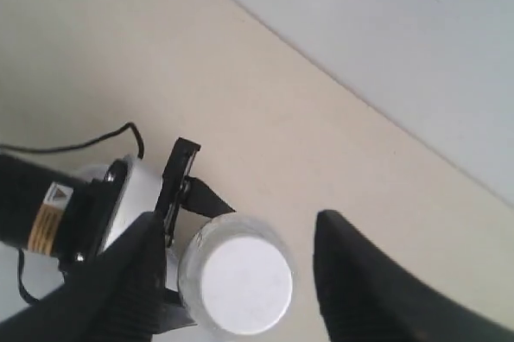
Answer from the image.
Fingers closer to the label near (58,196) or the white bottle cap near (246,275)?
white bottle cap
